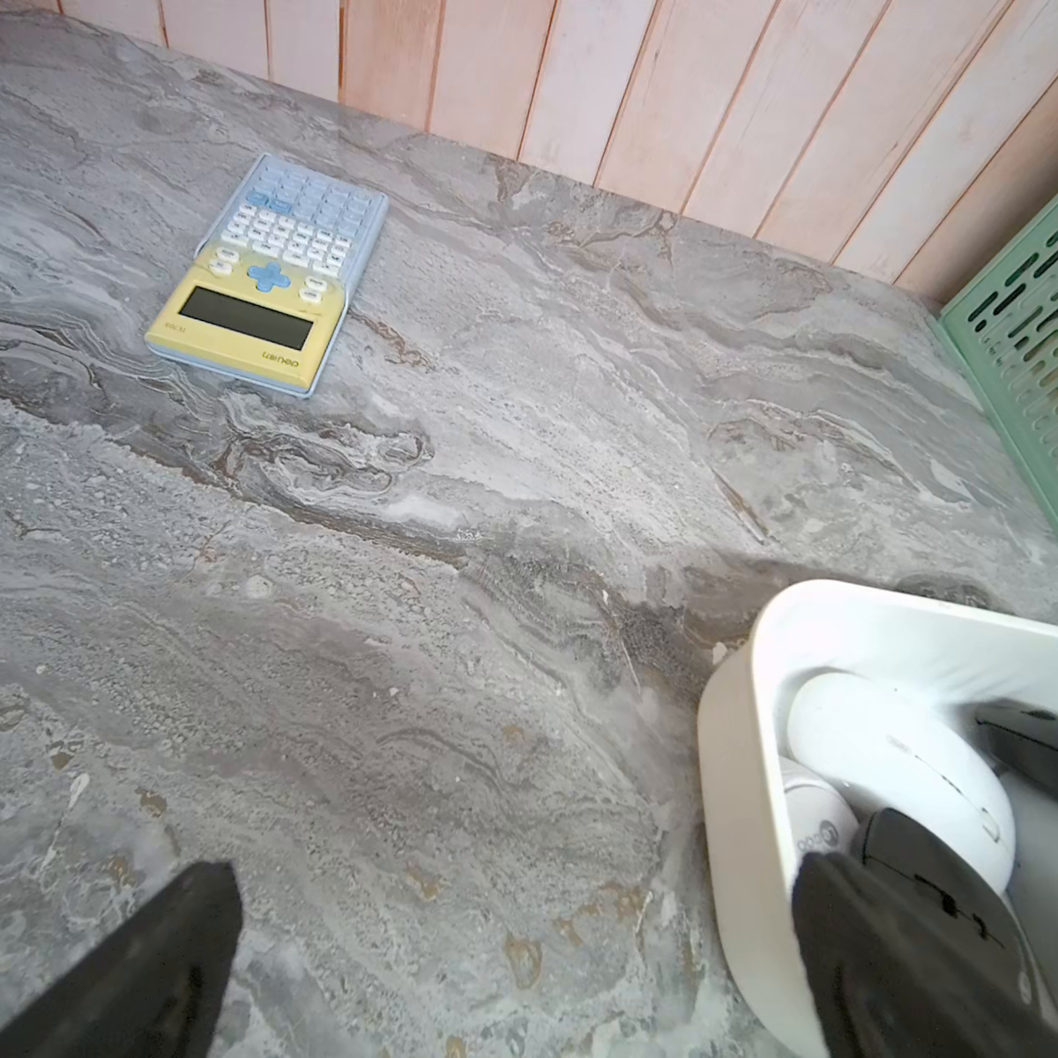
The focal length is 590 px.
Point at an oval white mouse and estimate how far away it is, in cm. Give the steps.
Position in the image: (897, 762)
Edges: (792, 705), (1014, 831)
Apparent size = √((1014 − 792)² + (831 − 705)²) = 255 px
Actual size ≈ 10.7 cm
Distance = focal length × actual size ÷ apparent size = 590 × 10.7 ÷ 255 = 24.8 cm
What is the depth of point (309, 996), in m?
0.187
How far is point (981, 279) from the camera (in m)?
0.480
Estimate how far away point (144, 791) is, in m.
0.202
